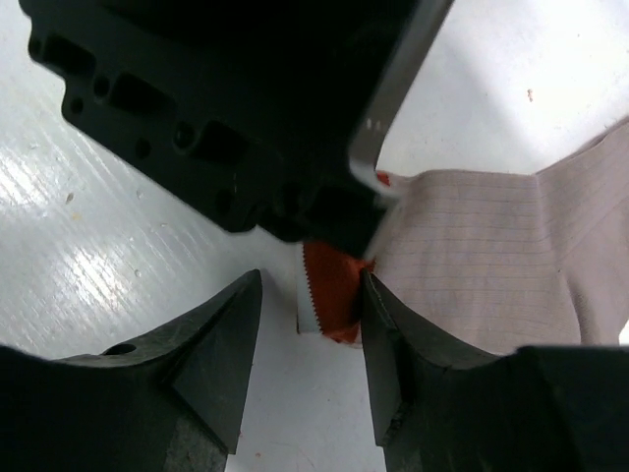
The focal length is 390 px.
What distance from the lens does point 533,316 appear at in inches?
7.08

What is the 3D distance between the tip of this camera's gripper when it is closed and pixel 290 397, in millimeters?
48

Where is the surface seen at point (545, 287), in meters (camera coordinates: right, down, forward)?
(0.106, 0.026, 0.183)

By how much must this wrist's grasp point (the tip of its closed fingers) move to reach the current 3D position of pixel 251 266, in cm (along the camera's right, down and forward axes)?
(-2.3, -0.5, 0.5)

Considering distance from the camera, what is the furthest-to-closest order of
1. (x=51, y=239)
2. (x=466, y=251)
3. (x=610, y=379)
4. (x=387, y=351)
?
(x=466, y=251) → (x=51, y=239) → (x=387, y=351) → (x=610, y=379)

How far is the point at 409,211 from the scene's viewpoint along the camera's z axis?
0.555ft

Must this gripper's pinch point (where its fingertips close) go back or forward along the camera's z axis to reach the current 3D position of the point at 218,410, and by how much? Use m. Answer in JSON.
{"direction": "back", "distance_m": 0.057}

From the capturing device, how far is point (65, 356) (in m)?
0.140

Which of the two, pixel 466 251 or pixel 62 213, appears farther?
pixel 466 251

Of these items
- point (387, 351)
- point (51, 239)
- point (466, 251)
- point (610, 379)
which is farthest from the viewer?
point (466, 251)

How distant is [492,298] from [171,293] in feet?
0.456

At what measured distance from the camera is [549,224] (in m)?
0.186

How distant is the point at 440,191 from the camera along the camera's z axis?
173 millimetres

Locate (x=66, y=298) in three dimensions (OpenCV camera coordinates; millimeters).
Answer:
(-93, 23, 139)

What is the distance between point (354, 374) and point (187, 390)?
101 millimetres

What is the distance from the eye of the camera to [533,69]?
0.191 m

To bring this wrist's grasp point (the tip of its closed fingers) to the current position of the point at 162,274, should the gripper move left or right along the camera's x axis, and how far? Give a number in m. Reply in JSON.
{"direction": "left", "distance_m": 0.056}

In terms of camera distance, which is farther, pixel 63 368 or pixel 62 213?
pixel 62 213

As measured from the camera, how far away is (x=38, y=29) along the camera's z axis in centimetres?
7.0

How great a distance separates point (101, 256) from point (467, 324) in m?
0.153

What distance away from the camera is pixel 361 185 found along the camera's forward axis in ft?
0.155

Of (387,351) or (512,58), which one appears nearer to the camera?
(387,351)

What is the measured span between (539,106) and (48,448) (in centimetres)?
22.0

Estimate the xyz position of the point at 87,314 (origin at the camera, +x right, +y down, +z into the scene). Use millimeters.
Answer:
(-86, 29, 140)

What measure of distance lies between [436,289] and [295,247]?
66 mm

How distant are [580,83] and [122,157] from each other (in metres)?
0.220

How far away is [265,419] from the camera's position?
15.1cm
